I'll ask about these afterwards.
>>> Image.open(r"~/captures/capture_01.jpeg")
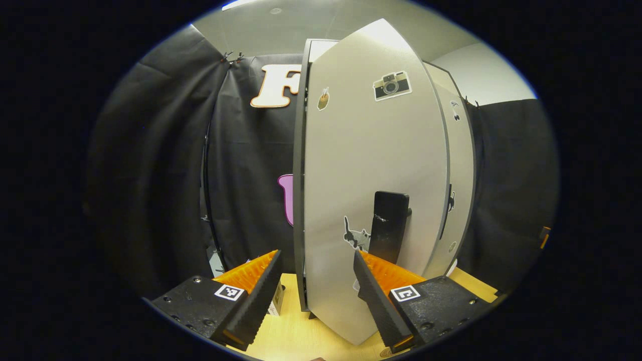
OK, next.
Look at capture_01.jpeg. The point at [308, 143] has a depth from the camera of 297 millimetres.
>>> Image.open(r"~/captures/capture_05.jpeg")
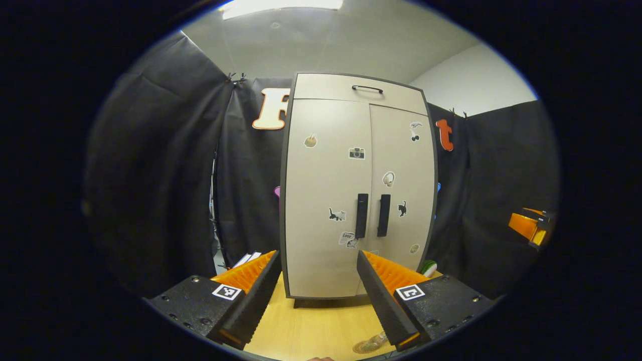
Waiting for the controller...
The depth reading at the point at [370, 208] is 457 millimetres.
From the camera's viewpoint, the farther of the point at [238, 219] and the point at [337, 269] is the point at [238, 219].
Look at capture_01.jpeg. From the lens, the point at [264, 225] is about 675 millimetres away.
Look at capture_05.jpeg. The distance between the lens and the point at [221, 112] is 674 millimetres.
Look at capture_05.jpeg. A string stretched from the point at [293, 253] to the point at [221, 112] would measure 852 millimetres.
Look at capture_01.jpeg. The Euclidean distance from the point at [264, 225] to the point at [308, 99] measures 609 millimetres.
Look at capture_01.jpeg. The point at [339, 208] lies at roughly 235 millimetres from the camera.
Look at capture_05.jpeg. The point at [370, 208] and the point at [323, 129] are 305 millimetres apart.
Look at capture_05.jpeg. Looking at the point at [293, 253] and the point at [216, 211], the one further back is the point at [216, 211].
